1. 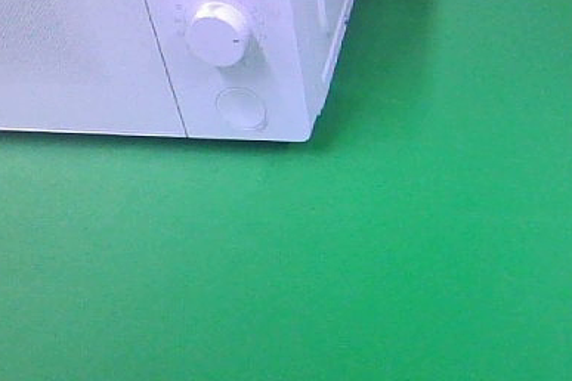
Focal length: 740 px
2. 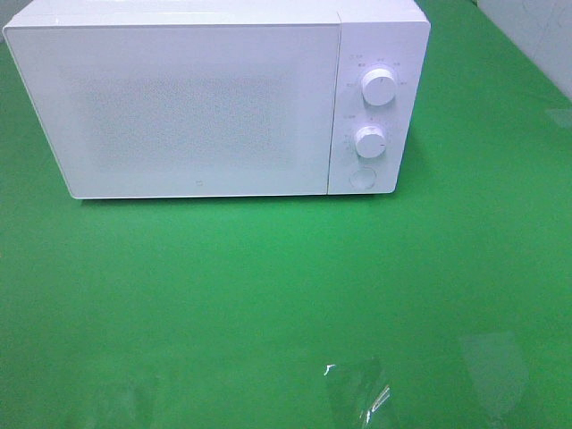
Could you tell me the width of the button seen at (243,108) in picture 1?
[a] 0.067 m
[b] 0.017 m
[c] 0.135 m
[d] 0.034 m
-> [d] 0.034 m
